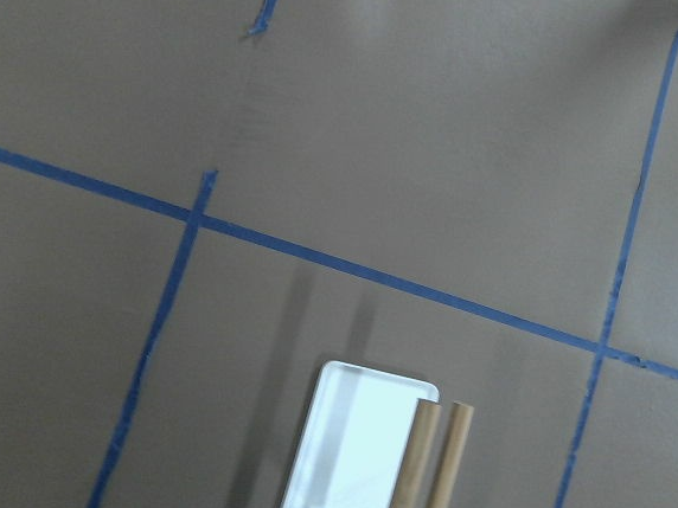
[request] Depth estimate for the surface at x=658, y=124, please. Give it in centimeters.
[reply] 56.0 centimeters
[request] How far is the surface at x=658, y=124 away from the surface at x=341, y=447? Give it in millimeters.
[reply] 450 millimeters
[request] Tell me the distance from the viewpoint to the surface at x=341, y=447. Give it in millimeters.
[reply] 457 millimeters
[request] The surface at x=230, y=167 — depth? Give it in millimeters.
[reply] 440 millimeters
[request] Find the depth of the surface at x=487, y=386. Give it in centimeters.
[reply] 49.9 centimeters
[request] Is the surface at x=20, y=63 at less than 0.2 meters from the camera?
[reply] no
